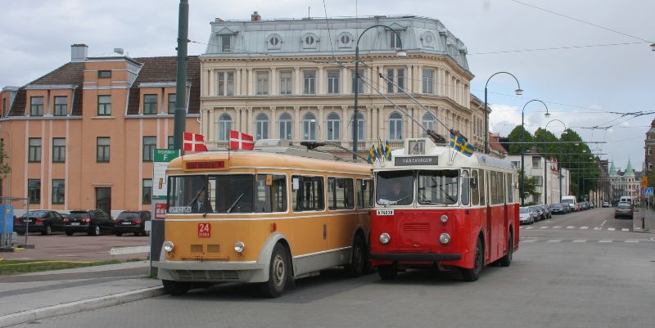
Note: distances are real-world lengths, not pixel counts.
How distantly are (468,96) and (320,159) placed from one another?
57.1m

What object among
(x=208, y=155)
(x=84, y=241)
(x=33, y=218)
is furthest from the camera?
(x=33, y=218)

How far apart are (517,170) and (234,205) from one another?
1179cm

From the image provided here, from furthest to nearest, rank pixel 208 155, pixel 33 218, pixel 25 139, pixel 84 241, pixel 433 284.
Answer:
pixel 25 139
pixel 33 218
pixel 84 241
pixel 433 284
pixel 208 155

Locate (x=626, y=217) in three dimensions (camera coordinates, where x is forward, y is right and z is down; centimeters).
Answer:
(7569, 2831, 511)

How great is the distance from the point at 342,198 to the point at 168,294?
4716 mm

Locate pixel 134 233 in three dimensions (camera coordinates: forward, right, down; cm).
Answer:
(4428, -1067, 385)

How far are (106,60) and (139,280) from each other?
4634cm

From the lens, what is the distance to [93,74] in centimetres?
5925

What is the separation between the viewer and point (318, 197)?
16188 mm

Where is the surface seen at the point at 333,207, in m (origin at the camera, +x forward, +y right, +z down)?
(16.95, 0.13, 0.92)

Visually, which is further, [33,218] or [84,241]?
[33,218]

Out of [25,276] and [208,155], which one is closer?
[208,155]

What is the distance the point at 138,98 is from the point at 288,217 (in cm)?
4773

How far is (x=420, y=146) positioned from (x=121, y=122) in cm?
4669

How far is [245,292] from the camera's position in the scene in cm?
1495

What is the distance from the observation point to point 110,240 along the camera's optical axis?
122 ft

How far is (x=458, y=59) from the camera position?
68750 millimetres

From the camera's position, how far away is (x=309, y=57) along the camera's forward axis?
61.3 meters

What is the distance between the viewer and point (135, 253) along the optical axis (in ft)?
80.3

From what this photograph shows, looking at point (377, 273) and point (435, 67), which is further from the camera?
point (435, 67)

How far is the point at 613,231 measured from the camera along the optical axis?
163ft

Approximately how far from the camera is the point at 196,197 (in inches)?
547
